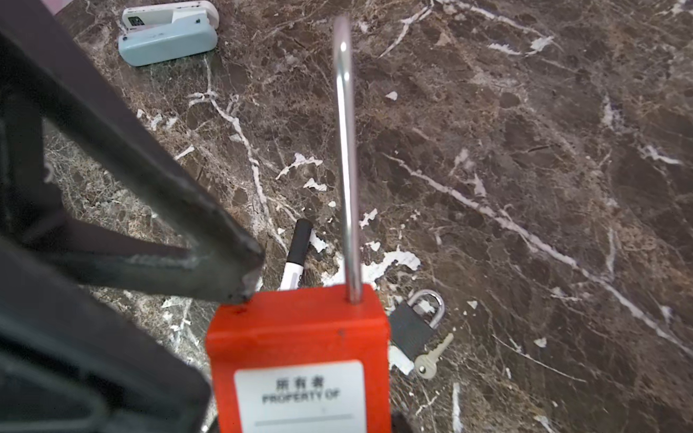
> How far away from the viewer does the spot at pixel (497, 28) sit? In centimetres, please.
36.7
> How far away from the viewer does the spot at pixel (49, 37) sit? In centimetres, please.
6.8
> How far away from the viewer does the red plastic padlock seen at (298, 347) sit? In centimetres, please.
7.0
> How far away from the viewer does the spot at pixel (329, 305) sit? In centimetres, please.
7.8
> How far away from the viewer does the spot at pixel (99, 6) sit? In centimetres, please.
40.3
